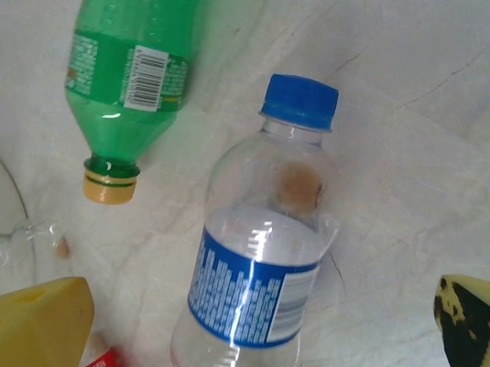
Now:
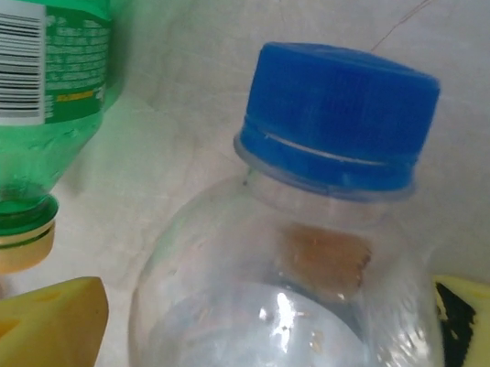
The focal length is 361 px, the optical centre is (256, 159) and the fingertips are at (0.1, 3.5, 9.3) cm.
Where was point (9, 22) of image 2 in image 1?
[153, 60]
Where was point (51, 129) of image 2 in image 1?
[158, 115]
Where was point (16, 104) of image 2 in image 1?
[147, 99]
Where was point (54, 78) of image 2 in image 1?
[165, 88]
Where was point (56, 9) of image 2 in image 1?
[172, 55]
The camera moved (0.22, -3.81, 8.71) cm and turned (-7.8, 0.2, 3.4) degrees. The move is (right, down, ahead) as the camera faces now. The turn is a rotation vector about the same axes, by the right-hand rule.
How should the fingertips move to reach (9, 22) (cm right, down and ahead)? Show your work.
Same point in image 1: (153, 60)
Lens distortion: small
Without the rotation = (153, 60) rotated by (7.8, -0.2, -3.4) degrees = (139, 11)
Parallax in x = 139 - 9 = 130 px
Pixels from centre = 139 - 256 = -117 px
Depth = (focal length * move right - pixels from centre * move ahead) / parallax = (361 * 0.22 - (-117) * 8.71) / 130 = (79.42 - (-1019.07)) / 130 = 1098.49 / 130 = 8.4 cm
Right of the camera = (x - centre x) * depth / focal length = (9 - 256) * 8.4 / 361 = -5.7 cm
Down from the camera = (y - centre y) * depth / focal length = (22 - 159) * 8.4 / 361 = -3.2 cm
Offset = (right, down, depth) - fingertips = (-5.7, -3.2, 8.4) - (0.1, 3.5, 9.3) = (-5.8, -6.7, -0.9) cm
Between the fingers? no
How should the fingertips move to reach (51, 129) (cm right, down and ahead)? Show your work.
Same point in image 1: (158, 115)
Lens distortion: small
Without the rotation = (158, 115) rotated by (7.8, -0.2, -3.4) degrees = (150, 70)
Parallax in x = 150 - 51 = 99 px
Pixels from centre = 150 - 256 = -106 px
Depth = (focal length * move right - pixels from centre * move ahead) / parallax = (361 * 0.22 - (-106) * 8.71) / 99 = (79.42 - (-923.26)) / 99 = 1002.68 / 99 = 10.1 cm
Right of the camera = (x - centre x) * depth / focal length = (51 - 256) * 10.1 / 361 = -5.7 cm
Down from the camera = (y - centre y) * depth / focal length = (129 - 159) * 10.1 / 361 = -0.8 cm
Offset = (right, down, depth) - fingertips = (-5.7, -0.8, 10.1) - (0.1, 3.5, 9.3) = (-5.8, -4.3, 0.8) cm
Between the fingers? no
